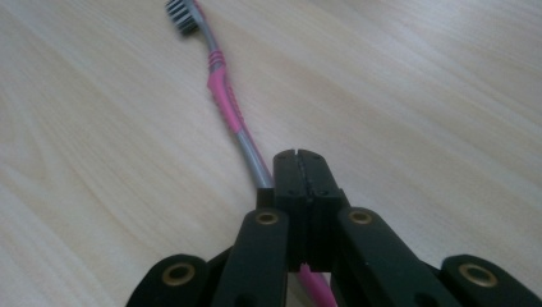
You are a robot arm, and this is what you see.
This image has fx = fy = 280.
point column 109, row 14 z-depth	17 cm.
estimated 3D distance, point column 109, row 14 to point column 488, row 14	22 cm.
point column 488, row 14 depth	16 cm.
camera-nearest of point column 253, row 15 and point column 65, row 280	Point column 65, row 280.
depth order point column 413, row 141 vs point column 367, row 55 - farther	Point column 367, row 55.
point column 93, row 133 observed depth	14 cm.
